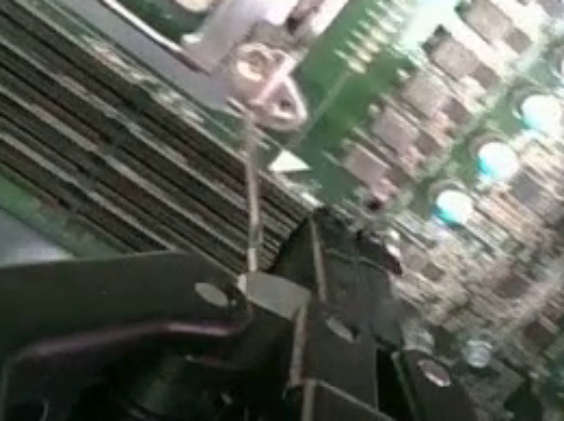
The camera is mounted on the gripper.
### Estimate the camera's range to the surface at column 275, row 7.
19.0 cm

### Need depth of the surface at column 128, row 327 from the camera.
9.6 cm

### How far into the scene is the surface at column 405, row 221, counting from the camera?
21.5 cm

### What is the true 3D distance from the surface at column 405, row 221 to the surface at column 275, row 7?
6.1 cm

